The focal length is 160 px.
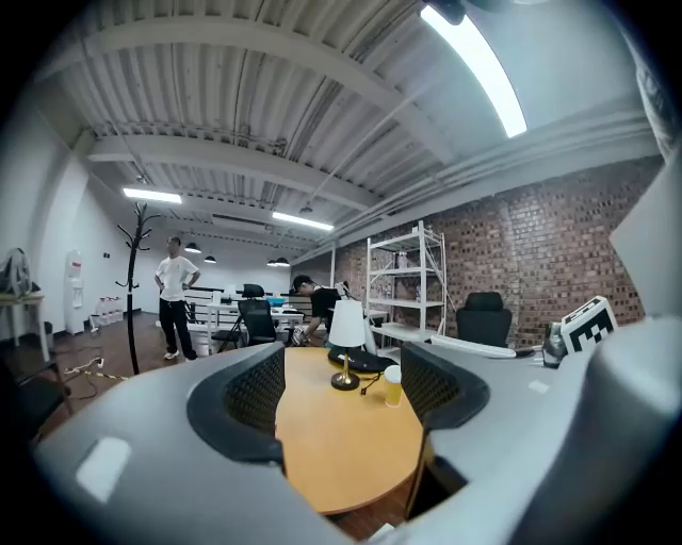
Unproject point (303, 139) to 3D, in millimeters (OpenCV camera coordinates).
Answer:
(-515, -1621, 1680)

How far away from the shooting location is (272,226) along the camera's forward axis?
427.8 centimetres

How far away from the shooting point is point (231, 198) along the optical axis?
2930 mm

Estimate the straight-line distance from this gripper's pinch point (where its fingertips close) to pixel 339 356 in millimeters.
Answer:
843

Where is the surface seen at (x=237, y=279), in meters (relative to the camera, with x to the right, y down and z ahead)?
(-3.404, 0.358, 4.570)

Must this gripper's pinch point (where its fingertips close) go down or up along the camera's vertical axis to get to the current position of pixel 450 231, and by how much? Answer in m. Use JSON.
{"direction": "up", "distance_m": 0.567}

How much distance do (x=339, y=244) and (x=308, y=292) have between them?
3145 mm

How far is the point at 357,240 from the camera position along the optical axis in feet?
12.642

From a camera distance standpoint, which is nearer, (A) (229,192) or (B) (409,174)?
(B) (409,174)

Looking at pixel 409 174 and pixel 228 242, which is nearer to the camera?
pixel 409 174

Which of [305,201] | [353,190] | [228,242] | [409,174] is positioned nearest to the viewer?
[409,174]

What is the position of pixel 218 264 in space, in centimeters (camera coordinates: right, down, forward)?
(-393.1, -11.6, 431.9)

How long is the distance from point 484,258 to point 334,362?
1.998 m

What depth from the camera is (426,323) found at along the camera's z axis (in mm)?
2133

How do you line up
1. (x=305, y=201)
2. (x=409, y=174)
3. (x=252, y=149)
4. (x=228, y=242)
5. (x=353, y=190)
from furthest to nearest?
1. (x=228, y=242)
2. (x=305, y=201)
3. (x=353, y=190)
4. (x=409, y=174)
5. (x=252, y=149)

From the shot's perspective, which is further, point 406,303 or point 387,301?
point 387,301

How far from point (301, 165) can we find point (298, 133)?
0.536m

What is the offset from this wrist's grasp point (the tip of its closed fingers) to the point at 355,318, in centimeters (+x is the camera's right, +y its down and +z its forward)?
(3.7, 15.0, 51.8)

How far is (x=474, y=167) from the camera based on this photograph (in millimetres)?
1373

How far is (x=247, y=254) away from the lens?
475.5 cm

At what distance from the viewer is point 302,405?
462 millimetres

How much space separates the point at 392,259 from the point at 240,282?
15.059 feet

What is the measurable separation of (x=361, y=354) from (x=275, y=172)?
2.314 metres

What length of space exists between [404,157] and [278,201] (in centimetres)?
261.0

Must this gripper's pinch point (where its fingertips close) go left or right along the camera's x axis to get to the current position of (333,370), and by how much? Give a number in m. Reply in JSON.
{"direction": "left", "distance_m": 0.065}

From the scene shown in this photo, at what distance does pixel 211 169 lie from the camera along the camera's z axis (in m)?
1.980

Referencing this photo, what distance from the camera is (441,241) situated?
2046mm
